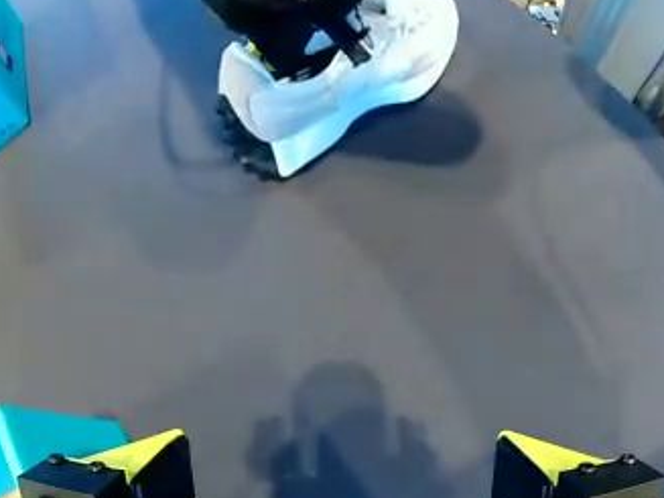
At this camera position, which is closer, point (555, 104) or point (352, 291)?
point (352, 291)

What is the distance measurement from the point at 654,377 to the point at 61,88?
75.4 centimetres

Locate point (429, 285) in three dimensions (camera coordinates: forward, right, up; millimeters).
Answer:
(336, 78, -29)

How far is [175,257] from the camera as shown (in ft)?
1.17

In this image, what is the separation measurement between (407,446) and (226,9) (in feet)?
1.01

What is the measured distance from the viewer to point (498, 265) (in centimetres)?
33.9

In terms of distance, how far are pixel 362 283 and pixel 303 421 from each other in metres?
0.12

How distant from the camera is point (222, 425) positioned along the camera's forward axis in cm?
29.9

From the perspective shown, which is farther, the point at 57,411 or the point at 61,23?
the point at 61,23

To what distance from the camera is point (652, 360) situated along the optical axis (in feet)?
0.97

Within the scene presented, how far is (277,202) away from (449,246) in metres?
0.15

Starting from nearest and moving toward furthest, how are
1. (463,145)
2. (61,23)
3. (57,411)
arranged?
(57,411) → (463,145) → (61,23)

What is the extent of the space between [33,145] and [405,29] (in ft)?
1.48

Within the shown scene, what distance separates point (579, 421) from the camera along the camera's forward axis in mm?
283

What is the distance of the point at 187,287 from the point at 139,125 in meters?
0.21

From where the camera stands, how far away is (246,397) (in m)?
0.31

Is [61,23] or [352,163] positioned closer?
[352,163]

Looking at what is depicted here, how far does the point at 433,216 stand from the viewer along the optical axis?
14.21 inches

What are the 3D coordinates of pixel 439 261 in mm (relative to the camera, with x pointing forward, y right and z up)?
(344, 88, -10)

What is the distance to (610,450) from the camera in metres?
0.27

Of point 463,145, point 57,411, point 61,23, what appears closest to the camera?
point 57,411

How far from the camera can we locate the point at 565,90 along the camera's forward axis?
419 mm

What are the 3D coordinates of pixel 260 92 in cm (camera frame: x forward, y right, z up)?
(30.9, -5.4, 11.9)
